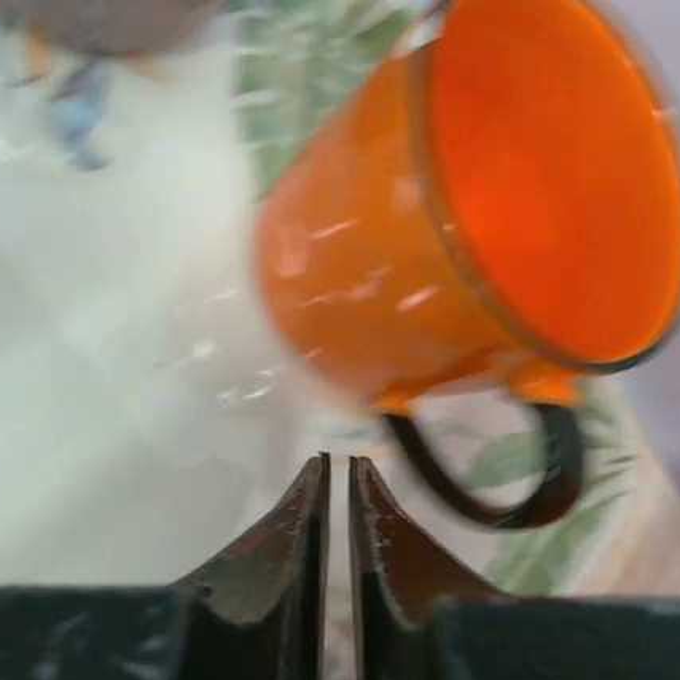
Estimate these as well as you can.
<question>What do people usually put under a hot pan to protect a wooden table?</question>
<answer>A trivet</answer>
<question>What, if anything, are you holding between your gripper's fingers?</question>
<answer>Nothing</answer>
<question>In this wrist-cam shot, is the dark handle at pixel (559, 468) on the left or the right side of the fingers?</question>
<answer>For the dark handle at pixel (559, 468), it's right.</answer>
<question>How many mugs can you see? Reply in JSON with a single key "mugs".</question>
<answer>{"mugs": 1}</answer>
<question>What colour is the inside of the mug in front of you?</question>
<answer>Bright orange</answer>
